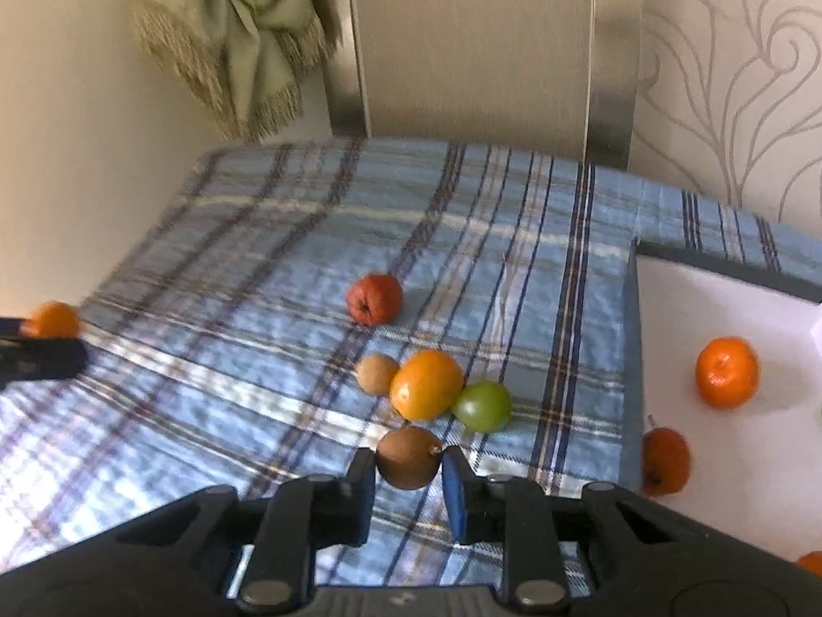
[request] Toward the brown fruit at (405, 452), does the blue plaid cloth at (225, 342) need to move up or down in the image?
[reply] Down.
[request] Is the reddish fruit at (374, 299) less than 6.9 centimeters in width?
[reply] Yes.
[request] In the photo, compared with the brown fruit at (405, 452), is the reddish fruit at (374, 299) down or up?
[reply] Up.
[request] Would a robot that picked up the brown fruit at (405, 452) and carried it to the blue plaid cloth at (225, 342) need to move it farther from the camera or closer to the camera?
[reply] Farther.
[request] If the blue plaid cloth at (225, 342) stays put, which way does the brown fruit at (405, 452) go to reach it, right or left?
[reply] Left.
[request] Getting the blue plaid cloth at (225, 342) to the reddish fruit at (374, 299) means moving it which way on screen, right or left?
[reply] Right.
